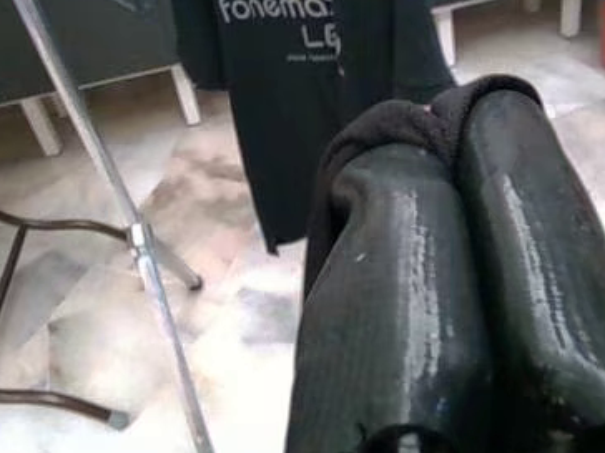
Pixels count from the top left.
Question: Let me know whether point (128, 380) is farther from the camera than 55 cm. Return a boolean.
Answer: true

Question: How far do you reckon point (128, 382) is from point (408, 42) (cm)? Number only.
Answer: 76.6

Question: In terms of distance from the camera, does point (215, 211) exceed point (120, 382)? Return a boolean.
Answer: true

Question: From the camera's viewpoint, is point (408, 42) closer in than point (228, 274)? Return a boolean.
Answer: true

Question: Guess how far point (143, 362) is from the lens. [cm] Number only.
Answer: 118.7

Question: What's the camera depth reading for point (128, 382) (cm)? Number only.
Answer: 115.7

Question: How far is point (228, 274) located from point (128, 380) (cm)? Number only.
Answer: 27.8

